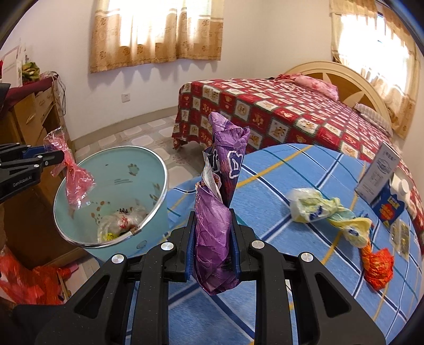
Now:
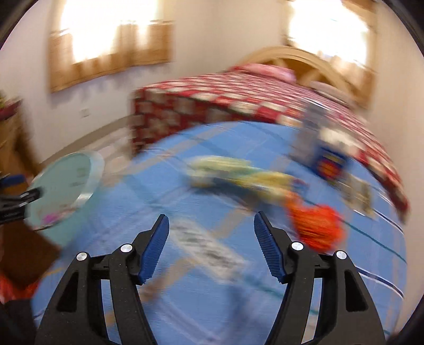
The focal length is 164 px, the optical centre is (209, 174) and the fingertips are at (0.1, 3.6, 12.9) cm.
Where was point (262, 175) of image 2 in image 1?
[353, 218]
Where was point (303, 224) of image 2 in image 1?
[372, 265]
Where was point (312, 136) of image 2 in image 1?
[382, 179]
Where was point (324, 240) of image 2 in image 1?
[382, 279]
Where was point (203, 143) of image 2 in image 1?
[284, 166]
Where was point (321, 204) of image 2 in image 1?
[383, 247]
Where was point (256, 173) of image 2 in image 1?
[348, 215]
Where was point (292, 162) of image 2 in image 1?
[360, 200]
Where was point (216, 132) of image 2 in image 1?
[294, 154]
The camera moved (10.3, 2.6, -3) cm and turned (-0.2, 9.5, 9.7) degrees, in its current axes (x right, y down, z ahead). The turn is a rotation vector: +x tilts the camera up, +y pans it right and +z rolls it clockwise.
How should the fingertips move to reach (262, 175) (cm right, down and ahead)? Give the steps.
Match in image 1: (353, 218)
Lens distortion: too large to triangulate
Depth by eye ≈ 20.8 cm
Right of the camera ≈ 6.9 cm
Down from the camera ≈ 0.2 cm
From the fingertips = (right, down, depth) − fingertips = (6.9, 0.2, 20.8) − (0.1, 3.6, 12.9) = (6.8, -3.4, 7.9) cm
Between the fingers? no
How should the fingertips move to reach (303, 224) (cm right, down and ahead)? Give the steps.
Match in image 1: (372, 265)
Lens distortion: too large to triangulate
Depth by eye ≈ 17.5 cm
Right of the camera ≈ 11.7 cm
Down from the camera ≈ 6.4 cm
From the fingertips = (right, down, depth) − fingertips = (11.7, 6.4, 17.5) − (0.1, 3.6, 12.9) = (11.6, 2.8, 4.6) cm
Between the fingers? no
